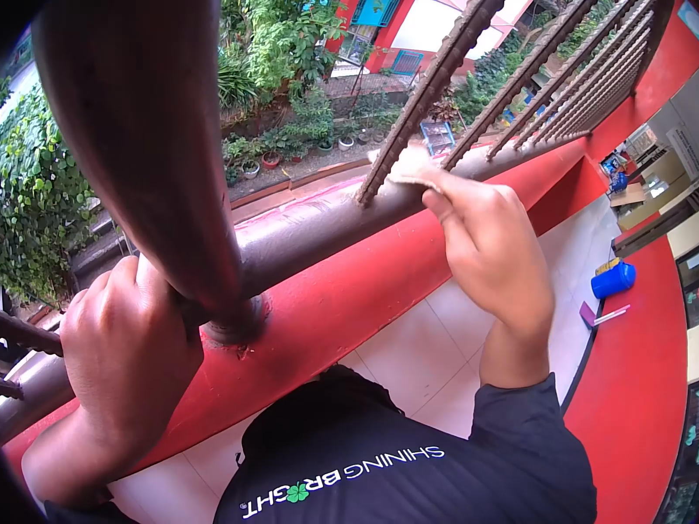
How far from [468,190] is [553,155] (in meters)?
0.805

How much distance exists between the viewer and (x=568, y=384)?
1692 mm

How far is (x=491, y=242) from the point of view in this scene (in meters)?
0.151

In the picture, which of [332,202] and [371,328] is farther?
[371,328]

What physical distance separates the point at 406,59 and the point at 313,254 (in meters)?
9.367

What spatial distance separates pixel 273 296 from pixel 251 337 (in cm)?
4.4

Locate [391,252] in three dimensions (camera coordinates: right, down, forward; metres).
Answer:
(0.046, -0.011, 0.297)

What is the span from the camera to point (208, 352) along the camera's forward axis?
0.206 meters

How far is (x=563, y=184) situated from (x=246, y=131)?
17.841ft

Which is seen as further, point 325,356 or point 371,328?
point 371,328

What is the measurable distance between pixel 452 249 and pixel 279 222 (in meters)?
0.117

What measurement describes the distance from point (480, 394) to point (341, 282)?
23.4cm

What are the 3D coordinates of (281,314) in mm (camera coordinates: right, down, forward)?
(-63, 48, 239)

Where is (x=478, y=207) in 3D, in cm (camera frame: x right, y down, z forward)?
(8.1, -3.5, 15.4)

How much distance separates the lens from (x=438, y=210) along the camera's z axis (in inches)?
7.50

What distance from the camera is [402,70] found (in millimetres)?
6673

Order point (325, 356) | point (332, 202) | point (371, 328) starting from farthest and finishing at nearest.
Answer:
point (371, 328), point (325, 356), point (332, 202)

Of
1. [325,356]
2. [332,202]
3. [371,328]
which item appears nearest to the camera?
[332,202]

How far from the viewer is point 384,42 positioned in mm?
5787

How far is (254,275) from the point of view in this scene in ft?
0.524

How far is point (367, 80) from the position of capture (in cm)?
587.3

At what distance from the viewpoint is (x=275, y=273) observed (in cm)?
17.2
